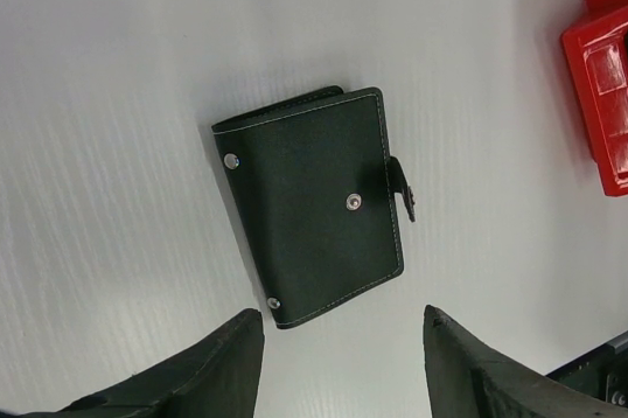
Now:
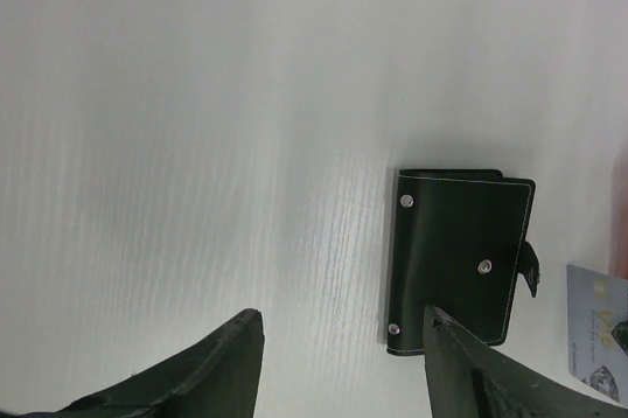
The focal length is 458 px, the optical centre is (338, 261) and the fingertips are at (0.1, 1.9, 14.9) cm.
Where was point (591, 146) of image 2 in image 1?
[439, 21]
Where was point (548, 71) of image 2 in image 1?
out of view
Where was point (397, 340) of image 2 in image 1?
[283, 313]
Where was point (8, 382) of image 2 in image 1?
out of view
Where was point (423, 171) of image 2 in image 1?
[240, 118]
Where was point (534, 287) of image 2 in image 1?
[410, 210]
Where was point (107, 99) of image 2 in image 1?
out of view
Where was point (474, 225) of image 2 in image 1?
[325, 161]
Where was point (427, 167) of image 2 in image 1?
[245, 111]
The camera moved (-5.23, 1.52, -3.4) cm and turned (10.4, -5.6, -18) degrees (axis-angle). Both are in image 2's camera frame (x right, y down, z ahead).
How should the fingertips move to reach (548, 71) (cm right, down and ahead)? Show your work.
In image 1: out of view, so can't triangulate
Depth ≈ 26.7 cm
Right of the camera ≈ 12.4 cm
Down from the camera ≈ -11.2 cm
Offset = (right, down, depth) - fingertips = (12.4, -11.2, 26.7) - (0.1, 1.9, 14.9) = (12.3, -13.1, 11.8) cm
Between the fingers? no
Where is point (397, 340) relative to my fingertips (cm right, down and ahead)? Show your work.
In image 1: (283, 313)
Lens distortion: small
With the camera's turn undone = (283, 313) rotated by (-10.4, 5.6, 18) degrees = (299, 384)
Parallax in x = 299 - 397 = -98 px
Pixels from centre = 299 - 338 = -39 px
Depth = (focal length × move right - pixels from centre × move ahead) / parallax = (458 × (-5.23) - (-39) × (-3.4)) / (-98) = (-2395.34 - 132.6) / (-98) = -2527.94 / (-98) = 25.8 cm
Right of the camera = (x - centre x) × depth / focal length = (397 - 338) × 25.8 / 458 = 3.3 cm
Down from the camera = (y - centre y) × depth / focal length = (340 - 261) × 25.8 / 458 = 4.5 cm
Offset = (right, down, depth) - fingertips = (3.3, 4.5, 25.8) - (0.1, 1.9, 14.9) = (3.2, 2.6, 10.9) cm
Between the fingers? no
